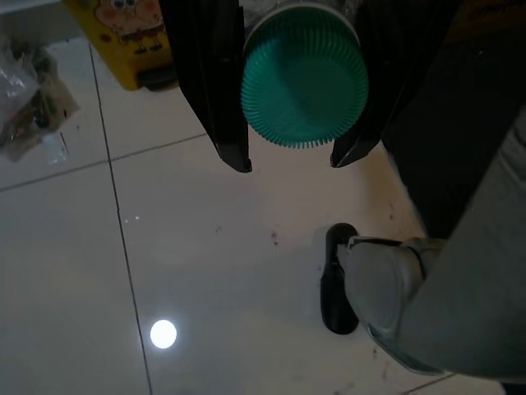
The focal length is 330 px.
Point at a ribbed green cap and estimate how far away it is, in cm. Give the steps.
Location: (304, 78)
Endpoints: (242, 74), (367, 74)
Size in the image = 367 − 242 = 125 px
True size ≈ 2.6 cm
Depth = focal length × true size / size in the image = 330 × 2.6 / 125 = 6.9 cm
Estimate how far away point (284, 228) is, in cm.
63.0
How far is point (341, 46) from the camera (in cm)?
6.5
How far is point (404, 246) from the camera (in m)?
0.289
